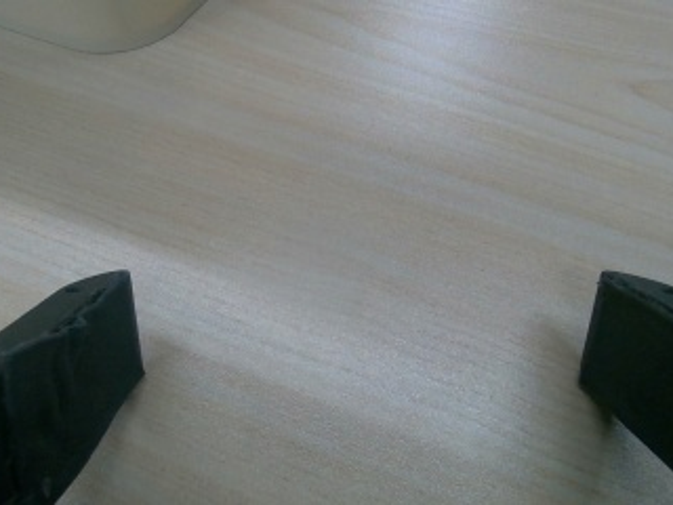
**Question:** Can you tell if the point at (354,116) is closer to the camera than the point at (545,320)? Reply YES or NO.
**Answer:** NO

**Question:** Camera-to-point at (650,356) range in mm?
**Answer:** 73 millimetres

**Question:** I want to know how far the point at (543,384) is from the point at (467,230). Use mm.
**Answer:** 42 millimetres

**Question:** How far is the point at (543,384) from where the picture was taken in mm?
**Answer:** 108 millimetres

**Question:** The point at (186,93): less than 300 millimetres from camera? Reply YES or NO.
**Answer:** YES

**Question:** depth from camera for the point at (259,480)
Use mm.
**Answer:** 96 millimetres

